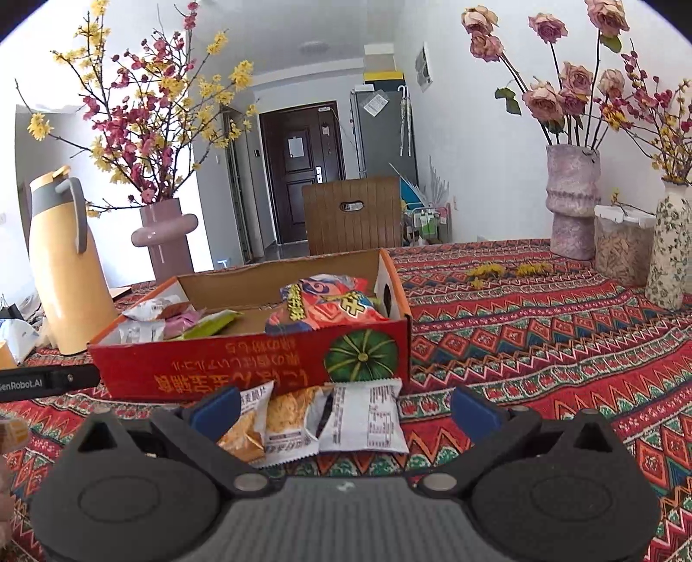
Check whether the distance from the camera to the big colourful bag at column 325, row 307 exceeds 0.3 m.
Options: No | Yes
No

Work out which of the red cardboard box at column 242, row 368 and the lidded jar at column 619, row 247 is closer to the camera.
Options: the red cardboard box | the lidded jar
the red cardboard box

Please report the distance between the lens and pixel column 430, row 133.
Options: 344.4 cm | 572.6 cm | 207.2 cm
207.2 cm

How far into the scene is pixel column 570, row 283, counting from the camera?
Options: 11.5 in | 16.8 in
16.8 in

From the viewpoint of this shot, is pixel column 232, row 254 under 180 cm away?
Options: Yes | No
No

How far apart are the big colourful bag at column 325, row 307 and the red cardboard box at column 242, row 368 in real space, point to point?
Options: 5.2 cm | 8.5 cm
8.5 cm

